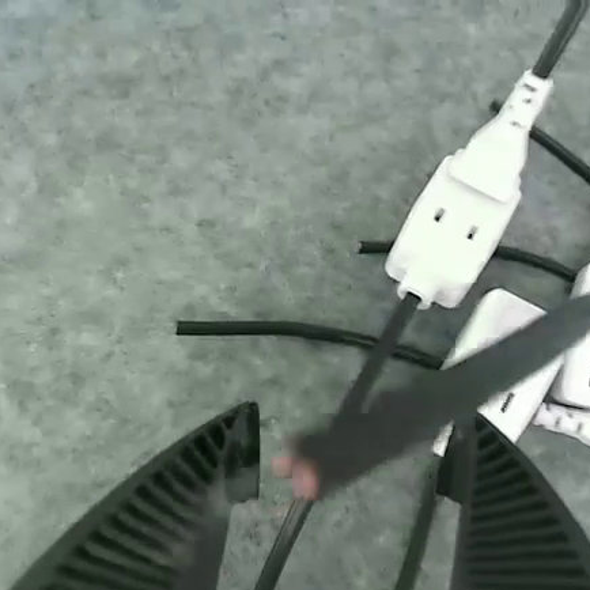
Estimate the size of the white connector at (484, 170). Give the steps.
Actual size: about 7.5 cm
Edges: (417, 296), (535, 77)
Size in the image = sqrt((535 - 417)^2 + (296 - 77)^2) = 249 px
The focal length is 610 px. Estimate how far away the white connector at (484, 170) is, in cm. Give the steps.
Distance = focal length * actual size / size in the image = 610 * 7.5 / 249 = 18.4 cm
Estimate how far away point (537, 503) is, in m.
0.098
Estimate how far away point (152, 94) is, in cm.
22.9
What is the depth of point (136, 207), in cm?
22.0
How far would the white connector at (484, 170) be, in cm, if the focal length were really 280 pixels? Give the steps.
Distance = focal length * actual size / size in the image = 280 * 7.5 / 249 = 8.4 cm
